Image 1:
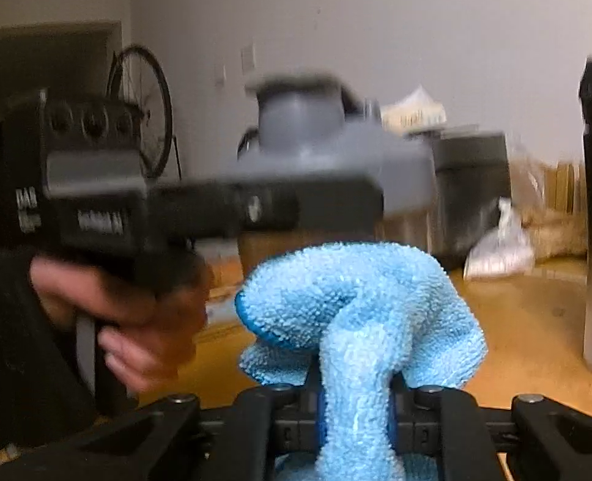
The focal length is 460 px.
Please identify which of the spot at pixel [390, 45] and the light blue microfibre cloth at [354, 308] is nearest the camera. light blue microfibre cloth at [354, 308]
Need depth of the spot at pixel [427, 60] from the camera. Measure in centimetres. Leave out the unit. 110.7
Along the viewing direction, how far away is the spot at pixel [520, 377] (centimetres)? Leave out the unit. 31.5
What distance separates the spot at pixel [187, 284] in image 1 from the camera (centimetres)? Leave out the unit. 23.1
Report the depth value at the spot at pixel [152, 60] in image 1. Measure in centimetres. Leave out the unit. 204.3
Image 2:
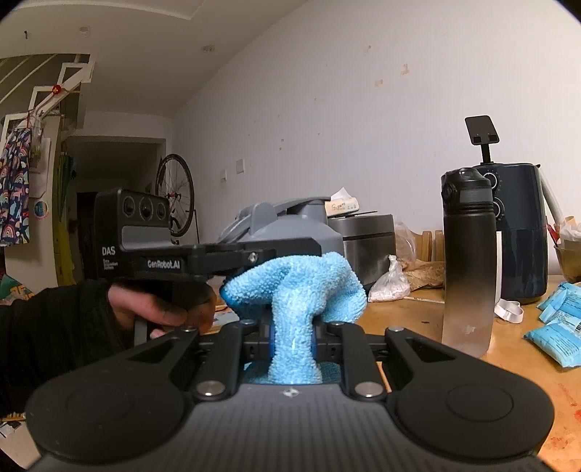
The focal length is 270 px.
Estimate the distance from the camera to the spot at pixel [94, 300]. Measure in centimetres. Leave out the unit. 21.2
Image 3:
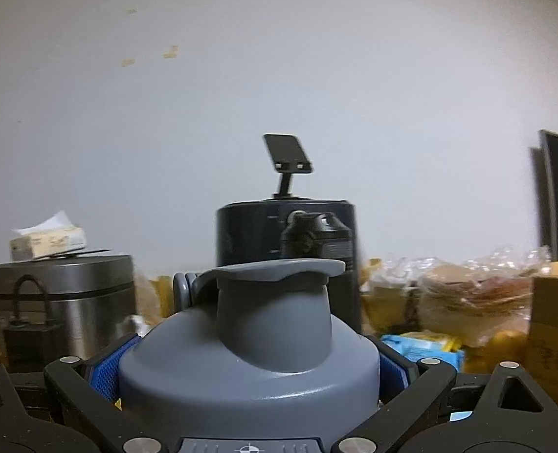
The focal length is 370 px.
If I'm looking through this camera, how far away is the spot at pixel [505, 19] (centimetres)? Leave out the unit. 125.7
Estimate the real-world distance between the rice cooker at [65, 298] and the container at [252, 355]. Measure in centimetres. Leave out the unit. 48.3
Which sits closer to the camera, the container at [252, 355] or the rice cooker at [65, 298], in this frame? container
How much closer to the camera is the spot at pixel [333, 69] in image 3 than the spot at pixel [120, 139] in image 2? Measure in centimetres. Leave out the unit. 121.0
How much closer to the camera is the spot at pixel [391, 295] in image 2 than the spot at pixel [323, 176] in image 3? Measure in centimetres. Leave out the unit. 46.4
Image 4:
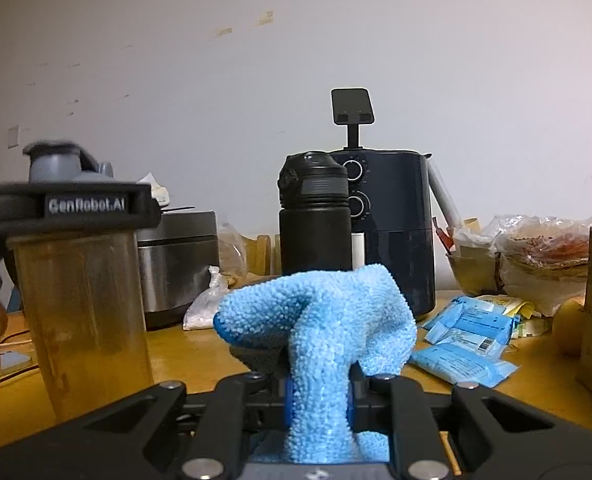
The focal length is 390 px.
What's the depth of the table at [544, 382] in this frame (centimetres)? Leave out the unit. 32.6
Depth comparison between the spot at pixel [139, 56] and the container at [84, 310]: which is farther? spot at pixel [139, 56]
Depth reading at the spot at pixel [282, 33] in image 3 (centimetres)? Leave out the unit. 107.6
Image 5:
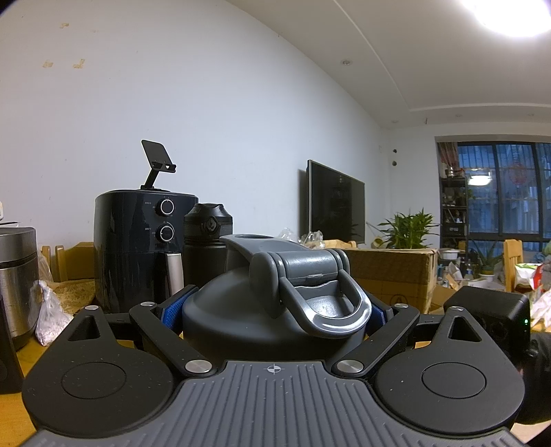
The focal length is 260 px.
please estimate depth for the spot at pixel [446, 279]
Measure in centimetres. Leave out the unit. 184.9
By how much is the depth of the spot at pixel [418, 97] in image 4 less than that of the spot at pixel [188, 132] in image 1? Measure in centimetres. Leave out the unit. 119.8
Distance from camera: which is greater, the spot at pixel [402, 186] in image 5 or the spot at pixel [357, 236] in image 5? spot at pixel [402, 186] in image 5
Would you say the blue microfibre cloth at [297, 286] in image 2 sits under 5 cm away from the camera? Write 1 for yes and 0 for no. 0
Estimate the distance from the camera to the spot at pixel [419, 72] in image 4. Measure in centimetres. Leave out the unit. 98.6
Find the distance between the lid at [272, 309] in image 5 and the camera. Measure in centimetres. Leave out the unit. 8.8
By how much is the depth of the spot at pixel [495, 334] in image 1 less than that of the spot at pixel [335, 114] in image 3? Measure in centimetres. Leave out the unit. 68.5
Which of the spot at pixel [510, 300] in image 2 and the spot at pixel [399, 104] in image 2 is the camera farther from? spot at pixel [399, 104] in image 2
